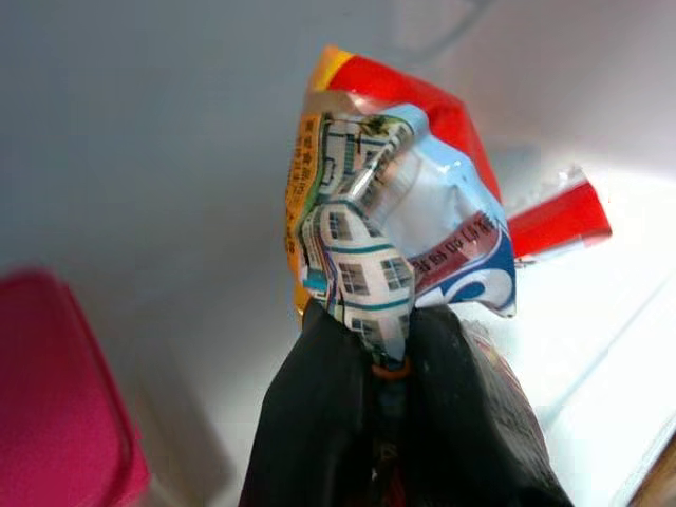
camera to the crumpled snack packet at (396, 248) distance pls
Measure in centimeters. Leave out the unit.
6.9
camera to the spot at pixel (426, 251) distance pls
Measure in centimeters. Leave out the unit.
7.1
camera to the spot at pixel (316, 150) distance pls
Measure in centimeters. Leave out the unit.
7.2
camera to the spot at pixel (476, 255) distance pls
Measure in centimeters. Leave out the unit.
7.1
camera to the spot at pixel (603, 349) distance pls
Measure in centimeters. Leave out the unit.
15.8
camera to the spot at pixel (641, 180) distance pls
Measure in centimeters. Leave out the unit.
20.8
